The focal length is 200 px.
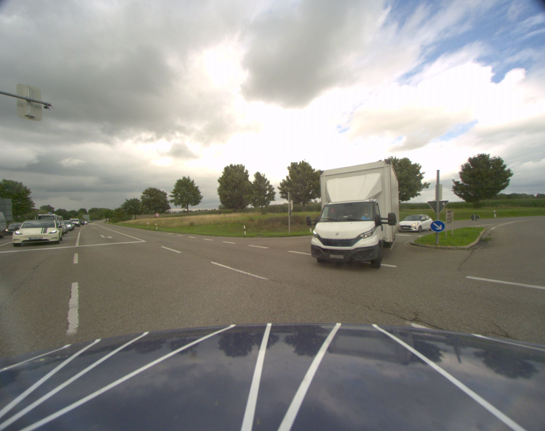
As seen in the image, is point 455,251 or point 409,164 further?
point 409,164

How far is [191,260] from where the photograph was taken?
831cm

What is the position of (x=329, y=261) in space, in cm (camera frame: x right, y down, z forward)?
(215, 176, 772)

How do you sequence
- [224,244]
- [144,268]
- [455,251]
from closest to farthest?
[144,268], [455,251], [224,244]

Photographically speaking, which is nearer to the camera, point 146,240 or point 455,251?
point 455,251

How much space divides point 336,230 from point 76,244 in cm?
1711

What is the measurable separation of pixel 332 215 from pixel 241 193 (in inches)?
1594

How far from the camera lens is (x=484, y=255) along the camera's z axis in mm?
8708

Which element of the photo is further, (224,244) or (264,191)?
(264,191)

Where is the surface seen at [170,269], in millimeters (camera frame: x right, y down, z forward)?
(-3413, 1800, 6764)

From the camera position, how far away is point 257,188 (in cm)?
2773

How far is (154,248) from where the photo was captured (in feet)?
38.1

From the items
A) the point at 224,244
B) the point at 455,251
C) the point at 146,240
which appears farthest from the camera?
the point at 146,240

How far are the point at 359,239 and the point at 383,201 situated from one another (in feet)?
7.86

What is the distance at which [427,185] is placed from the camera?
124 ft

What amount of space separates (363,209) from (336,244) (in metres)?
2.10

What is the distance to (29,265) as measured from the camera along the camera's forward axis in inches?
297

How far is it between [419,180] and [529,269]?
36.4 m

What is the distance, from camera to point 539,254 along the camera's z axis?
8.70 m

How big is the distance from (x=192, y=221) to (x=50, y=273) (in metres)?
25.5

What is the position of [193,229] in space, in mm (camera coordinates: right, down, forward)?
(-10748, 1879, 27382)

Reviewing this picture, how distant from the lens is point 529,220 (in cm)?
2522

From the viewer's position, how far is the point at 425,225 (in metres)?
17.8
